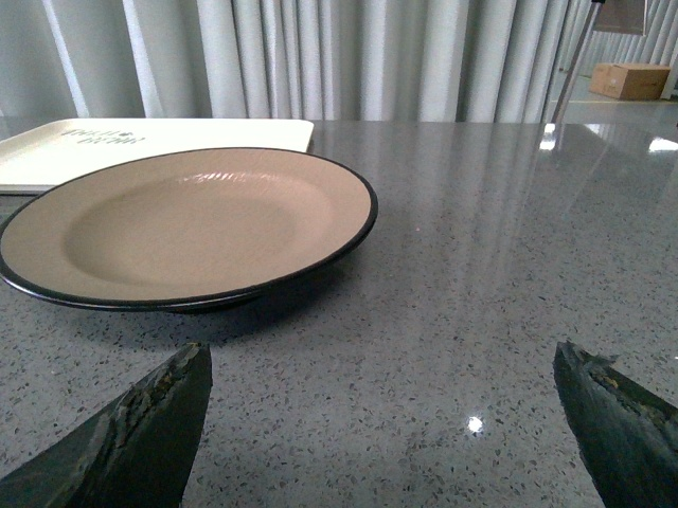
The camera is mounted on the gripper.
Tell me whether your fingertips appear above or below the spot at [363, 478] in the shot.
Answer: above
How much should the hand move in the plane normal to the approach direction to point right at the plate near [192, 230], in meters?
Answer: left: 0.113 meters; down: 0.063 meters
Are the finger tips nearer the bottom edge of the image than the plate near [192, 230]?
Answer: yes
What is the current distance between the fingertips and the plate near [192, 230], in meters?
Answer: 0.233 meters
